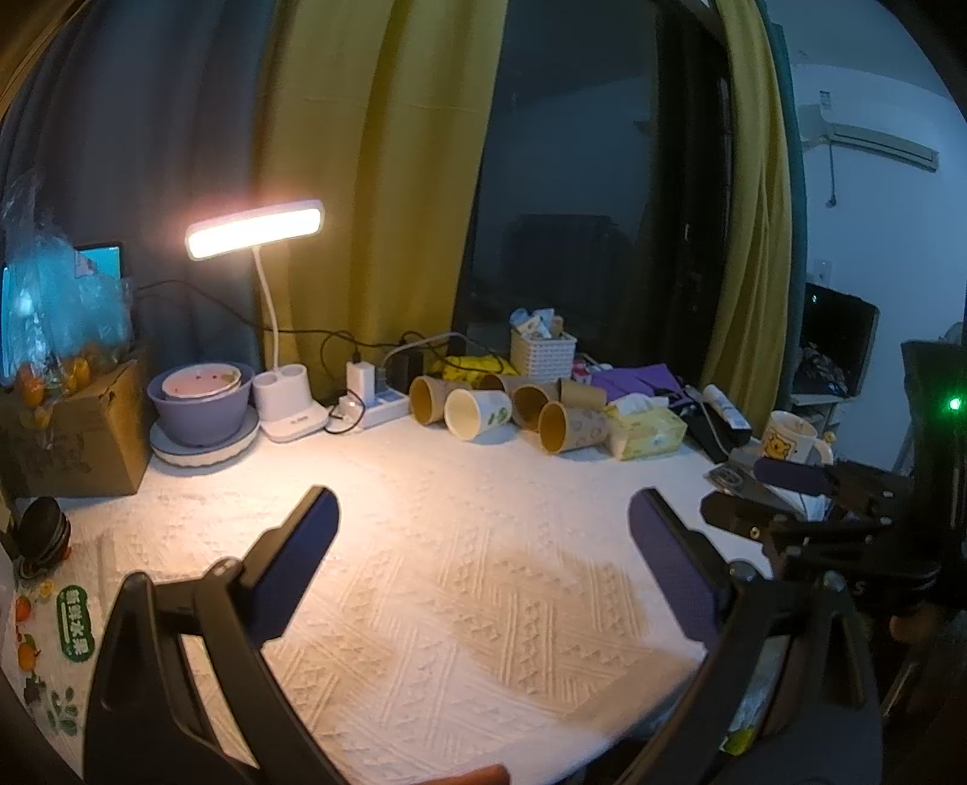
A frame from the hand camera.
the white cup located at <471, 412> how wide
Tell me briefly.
It's about 6.5 cm across.
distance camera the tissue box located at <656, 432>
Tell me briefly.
I'd estimate 50.0 cm.
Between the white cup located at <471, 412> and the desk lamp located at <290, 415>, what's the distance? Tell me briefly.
~27.6 cm
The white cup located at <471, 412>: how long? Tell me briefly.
Roughly 9.9 cm at its longest.
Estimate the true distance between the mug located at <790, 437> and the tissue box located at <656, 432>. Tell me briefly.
Around 24.2 cm.
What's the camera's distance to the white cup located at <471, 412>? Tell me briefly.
It's about 52.1 cm away.
